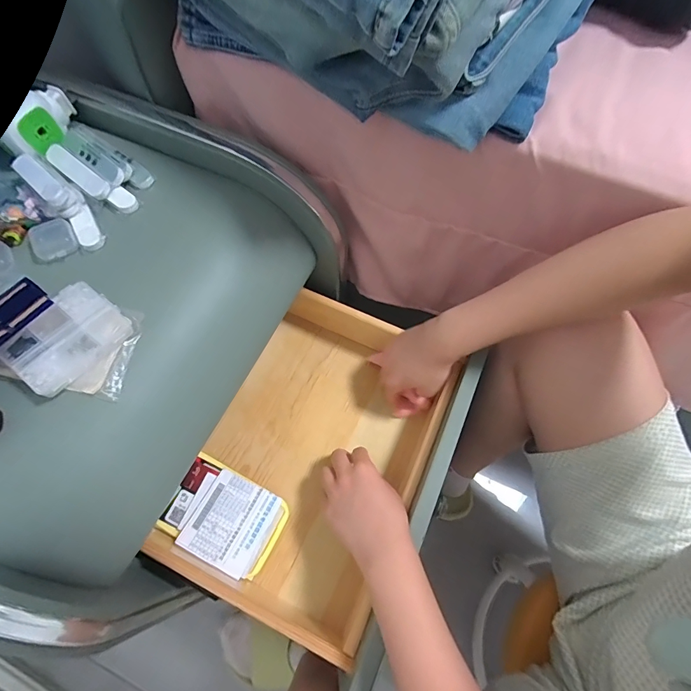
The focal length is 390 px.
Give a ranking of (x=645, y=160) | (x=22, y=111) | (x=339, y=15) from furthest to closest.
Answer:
1. (x=22, y=111)
2. (x=645, y=160)
3. (x=339, y=15)

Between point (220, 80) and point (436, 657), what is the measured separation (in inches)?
21.32

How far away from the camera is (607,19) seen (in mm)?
368

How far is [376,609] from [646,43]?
55.9cm

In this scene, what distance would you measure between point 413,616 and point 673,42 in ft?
1.835

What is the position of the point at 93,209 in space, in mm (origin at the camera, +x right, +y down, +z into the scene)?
(-243, -132, 373)

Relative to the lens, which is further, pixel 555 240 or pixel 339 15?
pixel 555 240

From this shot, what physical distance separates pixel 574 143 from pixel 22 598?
1.724 ft

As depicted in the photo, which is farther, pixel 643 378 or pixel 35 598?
pixel 643 378

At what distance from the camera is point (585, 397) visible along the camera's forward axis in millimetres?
400

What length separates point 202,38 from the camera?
1.209ft

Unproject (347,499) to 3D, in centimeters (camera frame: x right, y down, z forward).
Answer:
(0.2, 14.6, 36.9)

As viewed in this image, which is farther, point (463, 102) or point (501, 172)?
point (501, 172)

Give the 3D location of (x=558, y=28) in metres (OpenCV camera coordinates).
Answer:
(0.161, -0.241, 0.294)

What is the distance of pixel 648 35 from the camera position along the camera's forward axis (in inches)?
14.44

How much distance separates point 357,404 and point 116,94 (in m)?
0.448

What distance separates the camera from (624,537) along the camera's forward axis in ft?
1.290

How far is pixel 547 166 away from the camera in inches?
13.07

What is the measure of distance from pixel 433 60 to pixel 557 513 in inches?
17.72

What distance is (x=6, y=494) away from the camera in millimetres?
295

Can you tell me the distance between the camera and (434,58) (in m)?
0.258

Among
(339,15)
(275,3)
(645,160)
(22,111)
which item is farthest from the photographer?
(22,111)

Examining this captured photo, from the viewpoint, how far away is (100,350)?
0.303 m
